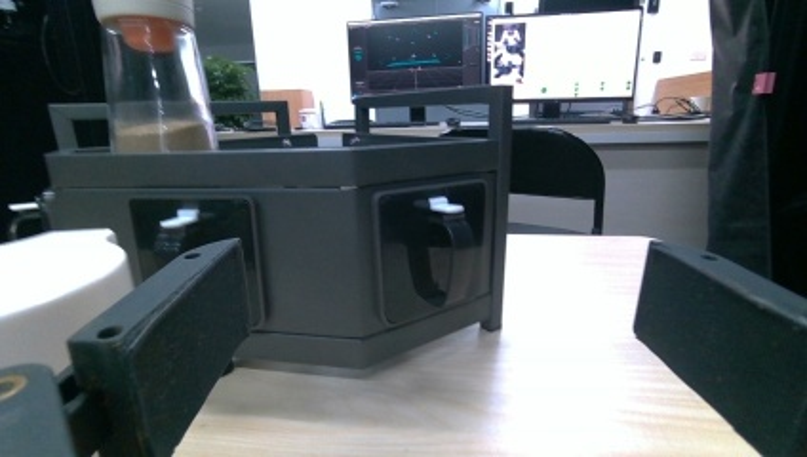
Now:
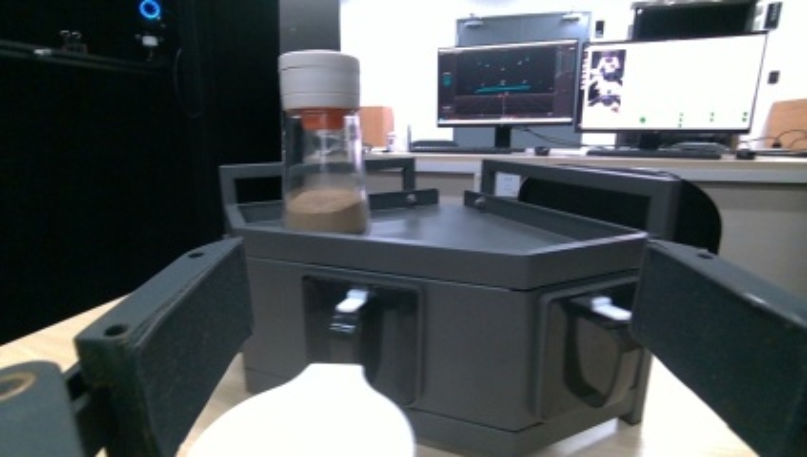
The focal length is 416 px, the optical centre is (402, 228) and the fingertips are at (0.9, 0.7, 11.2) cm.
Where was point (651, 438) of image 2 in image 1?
[511, 339]
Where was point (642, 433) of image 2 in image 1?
[501, 336]
